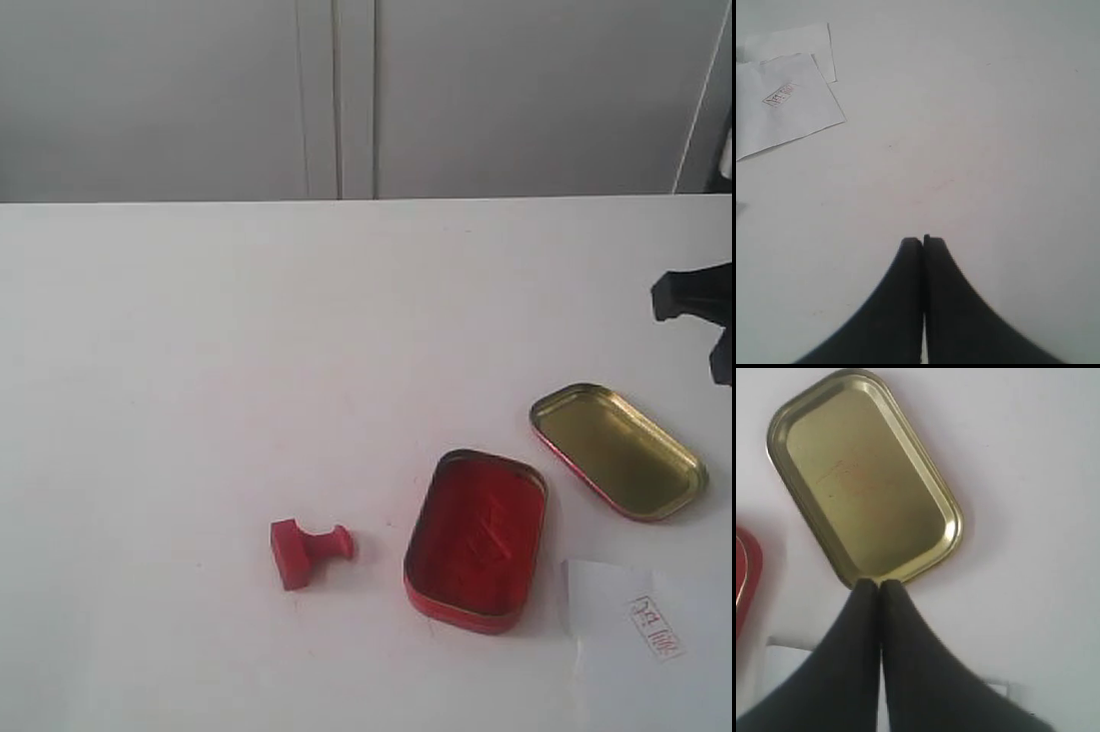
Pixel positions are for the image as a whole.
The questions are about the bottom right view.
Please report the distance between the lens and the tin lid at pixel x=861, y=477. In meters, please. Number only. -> 0.272
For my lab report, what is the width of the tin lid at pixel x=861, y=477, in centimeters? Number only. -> 9.0
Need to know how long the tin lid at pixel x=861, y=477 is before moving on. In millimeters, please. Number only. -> 142
